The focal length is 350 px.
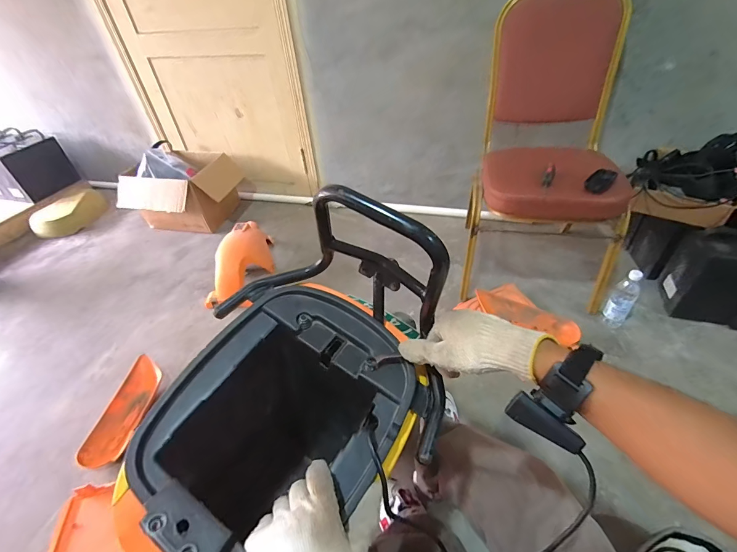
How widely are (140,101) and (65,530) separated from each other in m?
1.827

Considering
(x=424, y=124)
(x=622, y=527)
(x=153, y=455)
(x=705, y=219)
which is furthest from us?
(x=424, y=124)

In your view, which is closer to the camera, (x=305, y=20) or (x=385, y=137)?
(x=305, y=20)

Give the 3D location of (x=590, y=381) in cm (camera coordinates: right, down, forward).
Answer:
(19.6, 9.3, 31.1)

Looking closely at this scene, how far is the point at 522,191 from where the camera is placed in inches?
47.75

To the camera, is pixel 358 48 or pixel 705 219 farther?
pixel 358 48

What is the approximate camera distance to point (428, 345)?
40.6 centimetres

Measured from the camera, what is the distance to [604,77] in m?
1.129

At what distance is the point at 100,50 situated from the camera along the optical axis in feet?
5.406

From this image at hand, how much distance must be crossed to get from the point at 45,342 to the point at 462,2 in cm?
195.2

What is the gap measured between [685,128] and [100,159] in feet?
10.065

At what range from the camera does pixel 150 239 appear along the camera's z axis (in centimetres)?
181.7

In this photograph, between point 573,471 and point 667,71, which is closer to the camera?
point 573,471

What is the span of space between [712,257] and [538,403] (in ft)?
3.792

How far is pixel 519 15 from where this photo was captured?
112.4cm

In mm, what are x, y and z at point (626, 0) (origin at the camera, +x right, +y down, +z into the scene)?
(717, -765, 975)

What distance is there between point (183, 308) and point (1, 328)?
770mm

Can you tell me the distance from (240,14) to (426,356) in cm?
162.5

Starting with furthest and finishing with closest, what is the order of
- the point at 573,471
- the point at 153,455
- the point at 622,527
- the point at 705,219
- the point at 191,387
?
the point at 705,219
the point at 573,471
the point at 622,527
the point at 191,387
the point at 153,455

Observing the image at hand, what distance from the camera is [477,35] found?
122.6 centimetres

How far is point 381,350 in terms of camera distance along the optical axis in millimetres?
461

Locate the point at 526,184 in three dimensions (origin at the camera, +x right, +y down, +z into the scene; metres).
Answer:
(0.537, -0.311, 1.191)

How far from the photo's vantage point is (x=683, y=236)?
1.191 m
